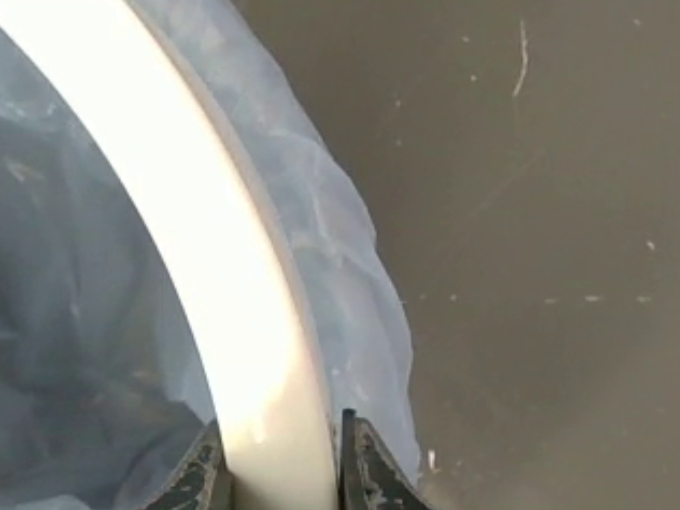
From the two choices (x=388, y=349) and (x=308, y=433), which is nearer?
(x=308, y=433)

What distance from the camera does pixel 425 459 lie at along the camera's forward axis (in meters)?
0.45

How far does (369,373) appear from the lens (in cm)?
17.7

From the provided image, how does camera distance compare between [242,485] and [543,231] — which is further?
[543,231]

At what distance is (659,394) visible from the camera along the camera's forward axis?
452mm

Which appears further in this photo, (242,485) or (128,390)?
(128,390)

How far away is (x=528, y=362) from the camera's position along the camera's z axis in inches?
17.78

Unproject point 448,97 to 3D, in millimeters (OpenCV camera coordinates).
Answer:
(58, -83, 461)

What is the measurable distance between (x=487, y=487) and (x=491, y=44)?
0.24 m

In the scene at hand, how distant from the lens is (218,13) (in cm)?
18.7

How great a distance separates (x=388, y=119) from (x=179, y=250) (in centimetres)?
35.9

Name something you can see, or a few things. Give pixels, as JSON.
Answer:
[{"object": "ring", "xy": [242, 336]}]

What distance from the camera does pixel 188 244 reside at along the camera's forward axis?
0.11 m

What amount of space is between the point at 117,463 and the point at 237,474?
30.0 cm

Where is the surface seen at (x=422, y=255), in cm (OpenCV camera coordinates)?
(4.4, 0.1, 45.4)

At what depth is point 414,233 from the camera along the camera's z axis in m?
0.46

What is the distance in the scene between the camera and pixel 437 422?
1.471 ft

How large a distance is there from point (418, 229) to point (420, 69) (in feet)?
0.28
